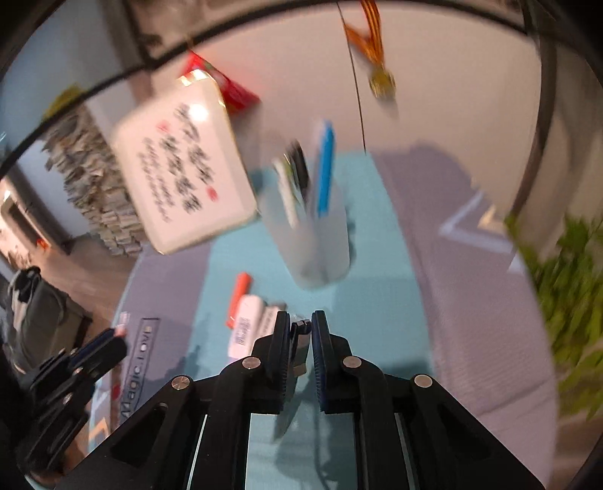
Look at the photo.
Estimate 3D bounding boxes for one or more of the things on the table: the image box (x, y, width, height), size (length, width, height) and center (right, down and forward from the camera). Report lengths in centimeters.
1. translucent plastic pen cup: [258, 182, 92, 107]; [7.5, 5.0, 9.5]; [0.5, -0.1, 21.7] cm

